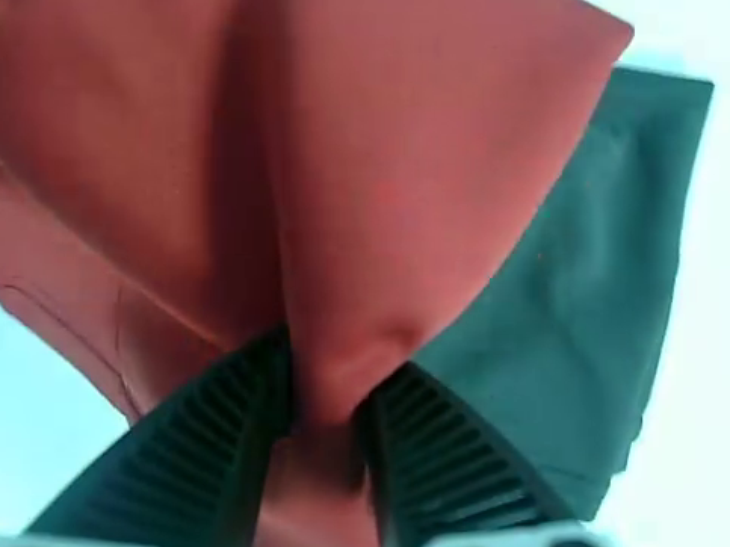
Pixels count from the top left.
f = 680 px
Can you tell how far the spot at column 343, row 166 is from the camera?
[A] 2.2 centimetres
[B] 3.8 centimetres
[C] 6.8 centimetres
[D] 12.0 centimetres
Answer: [D] 12.0 centimetres
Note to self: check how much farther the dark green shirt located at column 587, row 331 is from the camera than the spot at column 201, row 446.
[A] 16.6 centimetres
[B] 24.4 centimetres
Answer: [A] 16.6 centimetres
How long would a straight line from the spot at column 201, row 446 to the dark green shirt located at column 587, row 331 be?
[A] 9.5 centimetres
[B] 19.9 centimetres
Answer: [B] 19.9 centimetres
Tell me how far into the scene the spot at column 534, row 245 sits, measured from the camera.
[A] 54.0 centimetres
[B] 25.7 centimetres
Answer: [B] 25.7 centimetres
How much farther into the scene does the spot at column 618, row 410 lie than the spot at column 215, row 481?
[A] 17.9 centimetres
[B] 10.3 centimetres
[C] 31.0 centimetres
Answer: [A] 17.9 centimetres
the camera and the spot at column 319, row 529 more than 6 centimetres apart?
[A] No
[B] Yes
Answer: [B] Yes
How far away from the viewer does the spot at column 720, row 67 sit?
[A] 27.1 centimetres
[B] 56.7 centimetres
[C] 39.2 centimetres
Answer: [A] 27.1 centimetres
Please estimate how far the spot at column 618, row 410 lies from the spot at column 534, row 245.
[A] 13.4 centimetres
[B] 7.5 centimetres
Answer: [B] 7.5 centimetres
